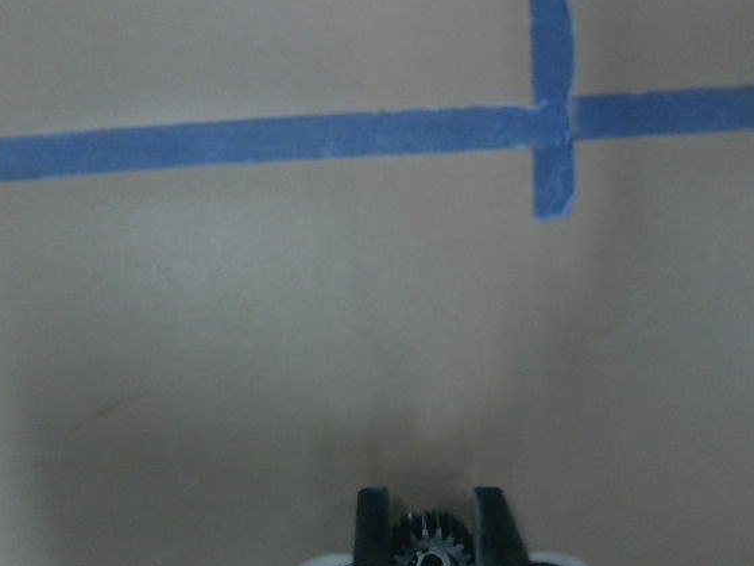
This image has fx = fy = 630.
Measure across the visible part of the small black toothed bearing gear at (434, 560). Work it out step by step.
Real size: about 1.5 cm
Opposite edges: (395, 562), (473, 559)
Size in the image = sqrt((473 - 395)^2 + (562 - 559)^2) = 78 px
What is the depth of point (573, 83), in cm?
14.3
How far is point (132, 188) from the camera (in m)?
0.149
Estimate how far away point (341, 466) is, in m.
0.159
